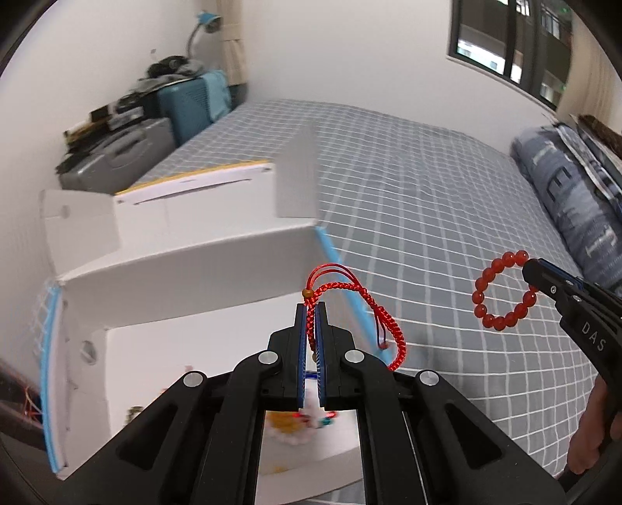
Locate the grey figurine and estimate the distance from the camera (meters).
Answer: not visible
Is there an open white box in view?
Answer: yes
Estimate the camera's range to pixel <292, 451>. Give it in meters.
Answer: about 0.194 m
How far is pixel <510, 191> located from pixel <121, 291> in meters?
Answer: about 1.159 m
